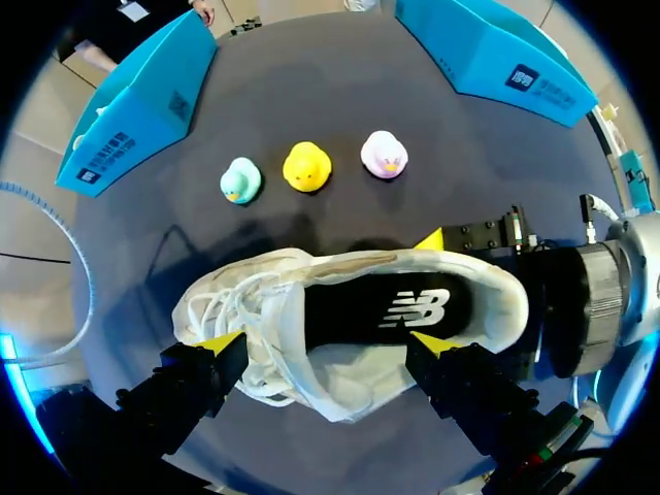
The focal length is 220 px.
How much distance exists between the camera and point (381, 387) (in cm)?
10.6

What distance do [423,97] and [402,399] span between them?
37.2 cm

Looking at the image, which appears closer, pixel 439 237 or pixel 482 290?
pixel 482 290

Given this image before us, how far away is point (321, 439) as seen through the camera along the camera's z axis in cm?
19.3

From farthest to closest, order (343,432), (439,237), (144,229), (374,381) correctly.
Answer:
(144,229), (343,432), (439,237), (374,381)

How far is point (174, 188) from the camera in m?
0.241

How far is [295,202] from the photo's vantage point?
0.220 m

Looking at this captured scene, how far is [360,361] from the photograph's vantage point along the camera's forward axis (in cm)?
14.3

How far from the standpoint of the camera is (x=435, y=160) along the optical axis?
209 mm

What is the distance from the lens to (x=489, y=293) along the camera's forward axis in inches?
4.39

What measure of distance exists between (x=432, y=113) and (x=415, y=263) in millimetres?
219

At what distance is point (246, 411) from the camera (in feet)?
0.673

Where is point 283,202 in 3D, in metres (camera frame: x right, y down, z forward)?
(-0.047, -0.052, 0.221)

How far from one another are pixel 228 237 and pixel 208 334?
122 mm

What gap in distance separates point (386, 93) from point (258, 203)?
0.710 ft

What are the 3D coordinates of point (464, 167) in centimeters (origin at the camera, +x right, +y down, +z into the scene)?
(15.9, -9.9, 20.5)

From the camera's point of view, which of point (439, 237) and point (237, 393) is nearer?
point (439, 237)

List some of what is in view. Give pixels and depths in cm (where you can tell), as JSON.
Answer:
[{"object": "black insole", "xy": [397, 310], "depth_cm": 16.4}, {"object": "pale mesh sneaker", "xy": [310, 310]}]
